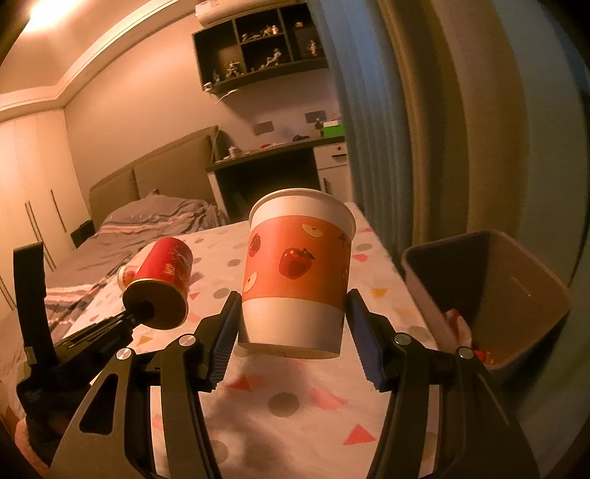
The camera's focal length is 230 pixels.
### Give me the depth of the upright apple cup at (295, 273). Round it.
It's roughly 4 inches from the lens.

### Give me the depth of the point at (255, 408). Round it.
It's roughly 7 inches from the lens.

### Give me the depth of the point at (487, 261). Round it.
It's roughly 12 inches from the lens.

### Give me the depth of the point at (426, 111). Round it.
It's roughly 13 inches from the lens.

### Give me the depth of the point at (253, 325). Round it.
It's roughly 4 inches from the lens.

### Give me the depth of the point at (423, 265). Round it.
It's roughly 12 inches from the lens.

